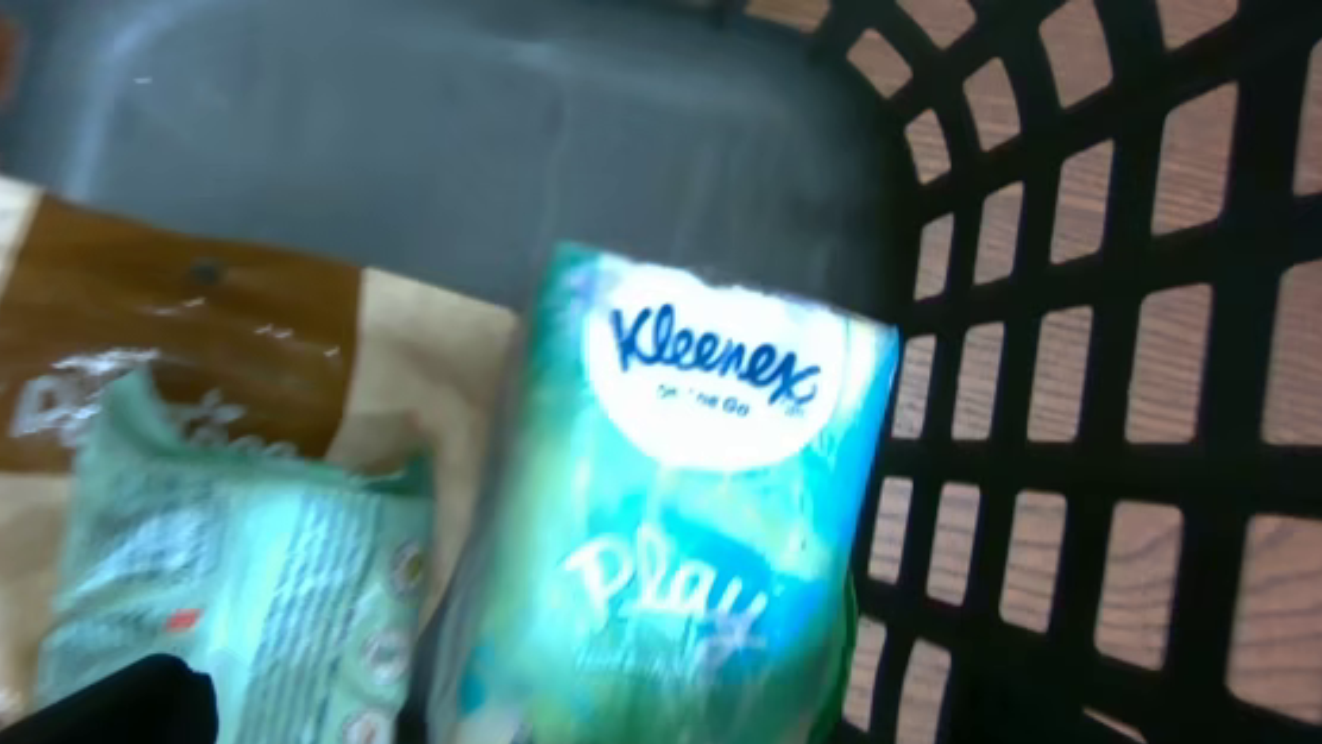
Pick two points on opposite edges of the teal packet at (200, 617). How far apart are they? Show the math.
Actual size ≈ 7.0 cm
Edge pixels: (57, 591), (410, 656)
Apparent size = √((410 - 57)² + (656 - 591)²) = 359 px
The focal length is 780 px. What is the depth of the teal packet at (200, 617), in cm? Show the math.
Distance = focal length × actual size / apparent size = 780 × 7.0 / 359 = 15.2 cm
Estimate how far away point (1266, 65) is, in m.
0.116
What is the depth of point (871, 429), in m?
0.104
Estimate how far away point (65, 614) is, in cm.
14.4
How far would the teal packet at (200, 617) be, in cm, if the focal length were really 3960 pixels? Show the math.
Distance = focal length × actual size / apparent size = 3960 × 7.0 / 359 = 77.2 cm
